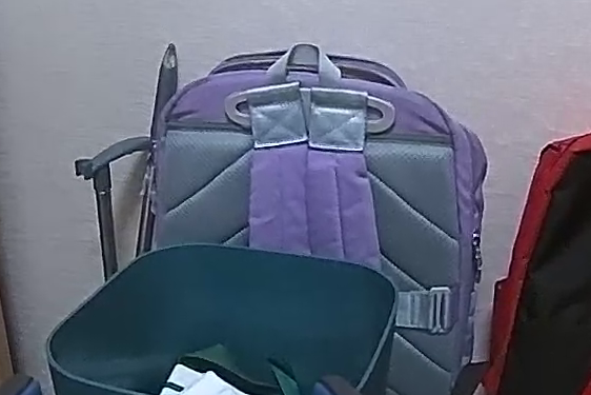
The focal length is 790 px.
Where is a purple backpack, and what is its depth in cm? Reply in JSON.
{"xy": [302, 152], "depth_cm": 67.2}
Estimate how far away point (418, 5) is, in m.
0.76
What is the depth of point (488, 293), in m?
0.81
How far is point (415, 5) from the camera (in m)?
0.76
